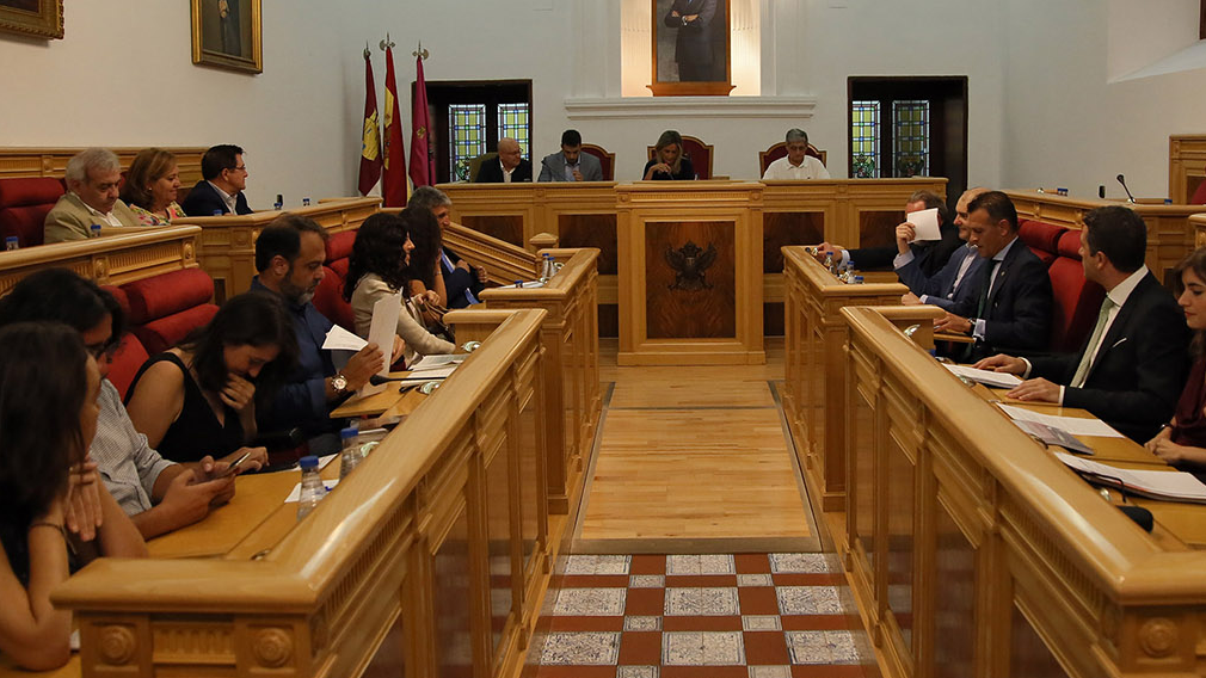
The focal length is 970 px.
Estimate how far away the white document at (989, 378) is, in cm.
342.0
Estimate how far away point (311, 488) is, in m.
2.13
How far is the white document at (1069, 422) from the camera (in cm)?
281.1
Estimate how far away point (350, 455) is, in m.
2.21
